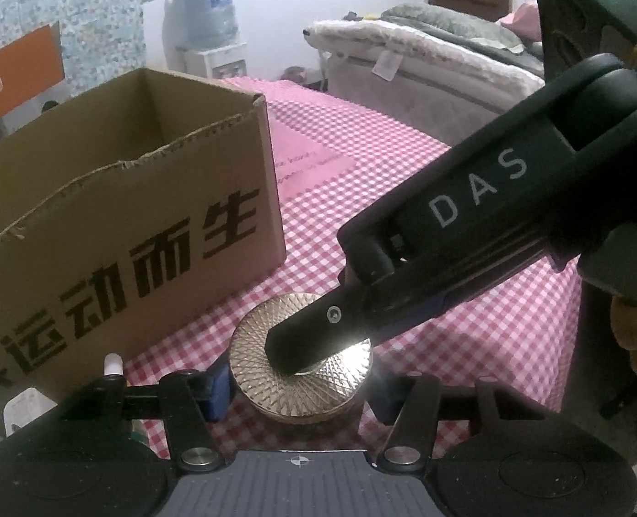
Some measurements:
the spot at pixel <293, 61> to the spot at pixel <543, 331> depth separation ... 166.1 cm
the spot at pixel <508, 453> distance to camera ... 5.6 cm
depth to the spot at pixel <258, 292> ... 20.3 cm
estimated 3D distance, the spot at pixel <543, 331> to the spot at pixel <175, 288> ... 21.3 cm
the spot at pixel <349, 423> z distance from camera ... 14.8 cm
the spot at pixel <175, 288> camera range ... 16.6 cm
